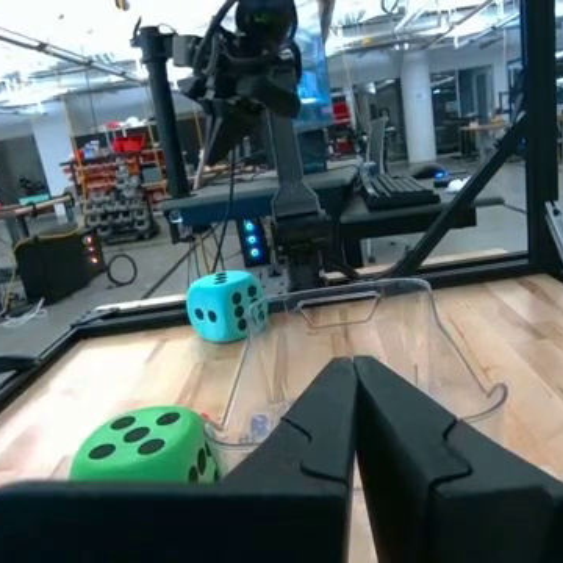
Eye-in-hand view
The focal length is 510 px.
Sideways distance, fingertips to the bright green die at 149,446 (centimeters)? A rough figure will do. Answer in JSON. Use signs: + is left.
Answer:
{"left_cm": 11}
Does the TCP fall short of the bright green die at 149,446 after 10 centimeters along its heading? Answer in JSON.
Answer:
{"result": true}
up or down in the cam view to aim at the bright green die at 149,446
Answer in JSON.
Answer:
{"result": "down"}
